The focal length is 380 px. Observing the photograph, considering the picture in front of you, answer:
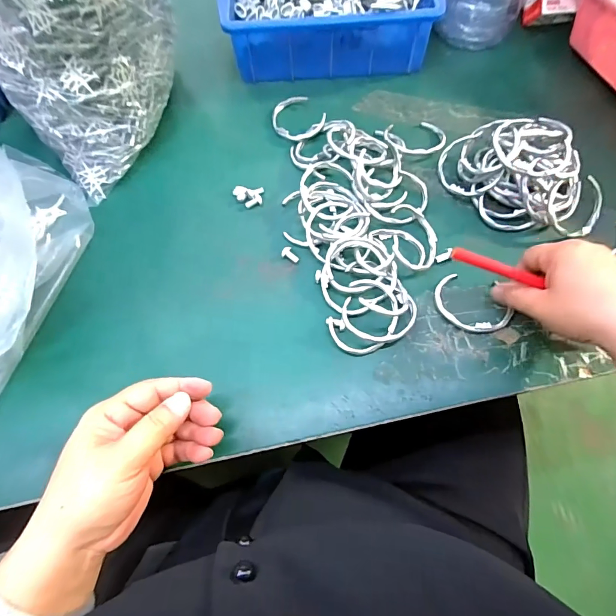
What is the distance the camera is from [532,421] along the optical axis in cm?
103.1

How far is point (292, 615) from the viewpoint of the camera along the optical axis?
0.163m

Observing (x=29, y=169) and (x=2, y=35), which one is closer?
(x=2, y=35)

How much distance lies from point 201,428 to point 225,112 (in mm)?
358

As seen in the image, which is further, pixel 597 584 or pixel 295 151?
pixel 597 584

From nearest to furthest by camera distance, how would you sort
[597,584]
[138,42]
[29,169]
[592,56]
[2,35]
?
[2,35] → [138,42] → [29,169] → [592,56] → [597,584]

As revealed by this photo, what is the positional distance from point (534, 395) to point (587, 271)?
0.914 meters

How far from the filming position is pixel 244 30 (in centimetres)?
41.5

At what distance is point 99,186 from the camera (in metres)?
0.407

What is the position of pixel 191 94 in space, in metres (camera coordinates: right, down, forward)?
(-0.140, -0.257, 0.463)

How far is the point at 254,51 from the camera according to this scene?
1.437 ft

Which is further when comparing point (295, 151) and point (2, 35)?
point (295, 151)

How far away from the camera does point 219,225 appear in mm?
395

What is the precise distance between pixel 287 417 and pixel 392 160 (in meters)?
0.278

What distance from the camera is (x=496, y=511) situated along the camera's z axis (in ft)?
1.314

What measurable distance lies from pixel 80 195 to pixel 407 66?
0.399 meters

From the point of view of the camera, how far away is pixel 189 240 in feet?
1.279

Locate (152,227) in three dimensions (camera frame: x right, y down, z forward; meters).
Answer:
(-0.160, -0.083, 0.395)

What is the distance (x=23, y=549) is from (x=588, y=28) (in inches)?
27.13

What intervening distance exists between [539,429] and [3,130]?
1.248m

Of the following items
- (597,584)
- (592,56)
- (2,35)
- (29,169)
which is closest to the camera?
(2,35)

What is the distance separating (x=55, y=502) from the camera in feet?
0.717

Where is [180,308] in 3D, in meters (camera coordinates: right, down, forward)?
(-0.122, 0.001, 0.367)
